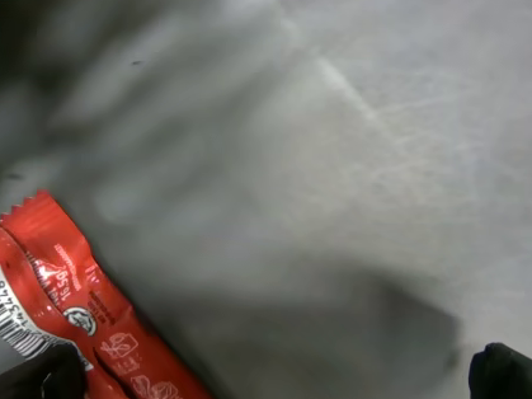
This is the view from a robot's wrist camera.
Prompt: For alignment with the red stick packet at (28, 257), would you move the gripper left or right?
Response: left

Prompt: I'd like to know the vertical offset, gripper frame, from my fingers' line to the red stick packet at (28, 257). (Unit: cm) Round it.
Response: up 2

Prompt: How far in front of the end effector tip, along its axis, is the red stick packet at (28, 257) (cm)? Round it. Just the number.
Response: 1

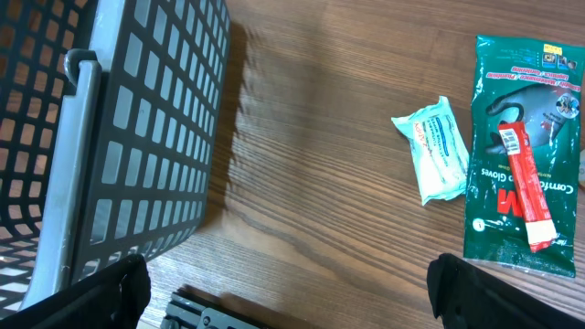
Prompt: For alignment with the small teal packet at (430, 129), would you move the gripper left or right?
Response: right

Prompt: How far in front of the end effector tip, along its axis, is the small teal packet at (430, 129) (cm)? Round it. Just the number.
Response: 27

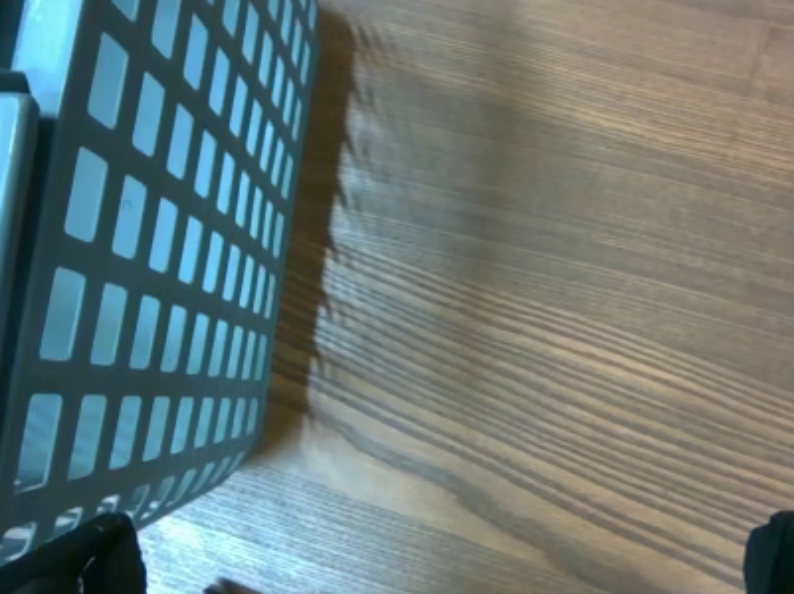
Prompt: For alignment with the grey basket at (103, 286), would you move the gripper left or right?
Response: left

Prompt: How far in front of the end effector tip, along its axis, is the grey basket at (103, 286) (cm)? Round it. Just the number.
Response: 12

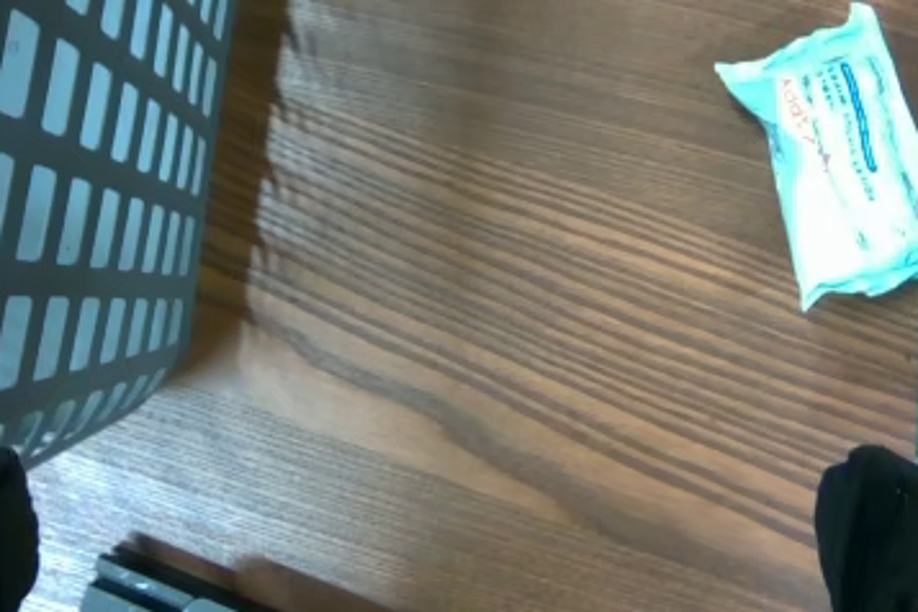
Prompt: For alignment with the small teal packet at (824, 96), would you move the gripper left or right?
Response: right

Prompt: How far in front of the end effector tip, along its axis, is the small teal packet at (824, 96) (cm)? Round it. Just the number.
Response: 27

